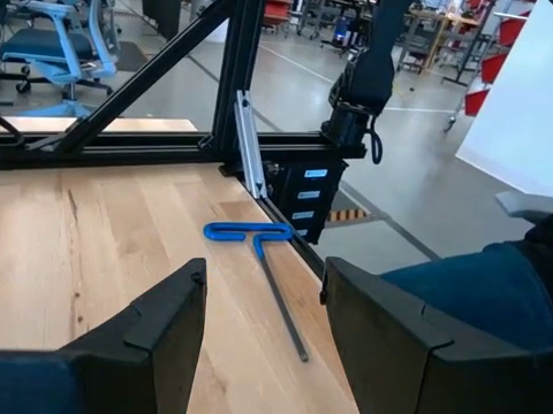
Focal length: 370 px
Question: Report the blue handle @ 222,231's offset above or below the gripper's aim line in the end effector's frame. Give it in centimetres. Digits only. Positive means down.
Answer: 11.1

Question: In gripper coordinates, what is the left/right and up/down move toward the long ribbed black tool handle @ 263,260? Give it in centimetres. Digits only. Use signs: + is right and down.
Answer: 1.7, 12.7

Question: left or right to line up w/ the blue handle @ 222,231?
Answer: left

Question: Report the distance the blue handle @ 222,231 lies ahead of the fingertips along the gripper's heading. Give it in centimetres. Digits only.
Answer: 28.9

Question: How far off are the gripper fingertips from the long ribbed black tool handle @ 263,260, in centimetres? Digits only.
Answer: 28.2

